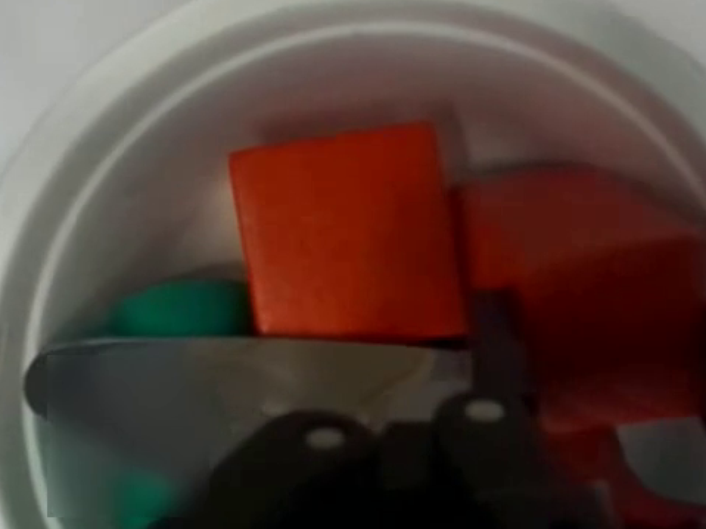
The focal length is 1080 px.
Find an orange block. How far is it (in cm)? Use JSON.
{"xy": [344, 212], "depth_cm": 19.4}
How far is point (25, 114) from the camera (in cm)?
24.8
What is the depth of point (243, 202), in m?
0.195
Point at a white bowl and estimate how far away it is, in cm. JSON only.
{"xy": [370, 39], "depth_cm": 18.7}
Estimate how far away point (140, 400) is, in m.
0.192
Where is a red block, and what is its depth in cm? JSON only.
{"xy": [600, 260], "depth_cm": 16.0}
